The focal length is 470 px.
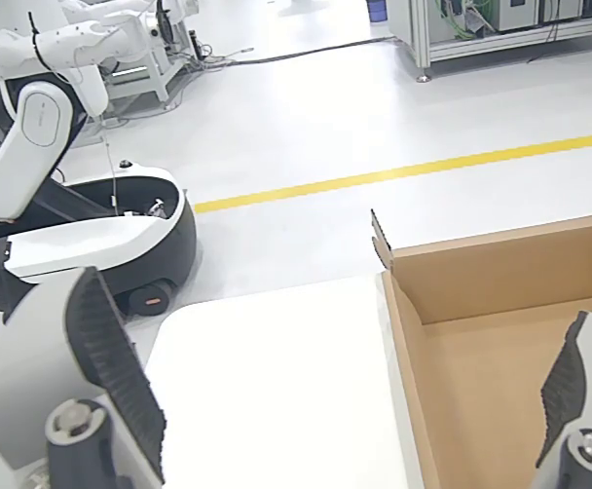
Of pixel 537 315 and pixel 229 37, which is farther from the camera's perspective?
pixel 229 37

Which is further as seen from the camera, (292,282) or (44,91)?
(292,282)

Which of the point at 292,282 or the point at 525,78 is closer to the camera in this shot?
the point at 292,282

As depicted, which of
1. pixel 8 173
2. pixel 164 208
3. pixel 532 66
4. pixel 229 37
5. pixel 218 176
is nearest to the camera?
pixel 8 173

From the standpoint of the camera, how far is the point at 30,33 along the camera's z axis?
1.212m

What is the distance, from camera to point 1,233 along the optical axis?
167.3 cm

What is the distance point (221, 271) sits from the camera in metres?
1.814

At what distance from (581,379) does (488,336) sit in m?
0.308

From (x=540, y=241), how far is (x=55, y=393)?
1.268ft

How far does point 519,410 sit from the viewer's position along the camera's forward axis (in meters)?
0.313

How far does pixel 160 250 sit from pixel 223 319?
45.54 inches

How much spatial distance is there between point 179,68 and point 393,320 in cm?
396.7

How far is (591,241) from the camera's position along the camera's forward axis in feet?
1.223

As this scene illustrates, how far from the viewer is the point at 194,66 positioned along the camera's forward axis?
4.281 metres

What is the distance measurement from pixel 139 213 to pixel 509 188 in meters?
1.423

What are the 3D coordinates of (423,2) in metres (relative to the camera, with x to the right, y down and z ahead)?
(0.733, -1.395, 2.744)

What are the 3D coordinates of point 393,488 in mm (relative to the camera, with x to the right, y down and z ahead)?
(67, 169, 303)

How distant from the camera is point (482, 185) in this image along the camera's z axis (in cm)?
188.1

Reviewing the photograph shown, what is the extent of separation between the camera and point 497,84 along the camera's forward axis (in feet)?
8.757

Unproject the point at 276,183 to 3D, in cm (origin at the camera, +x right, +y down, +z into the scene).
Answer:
(-9.3, -28.8, 228.6)

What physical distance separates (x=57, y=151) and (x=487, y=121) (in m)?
1.919

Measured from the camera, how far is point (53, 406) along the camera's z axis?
88 millimetres

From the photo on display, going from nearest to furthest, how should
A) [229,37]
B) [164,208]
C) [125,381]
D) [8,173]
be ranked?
[125,381]
[8,173]
[164,208]
[229,37]
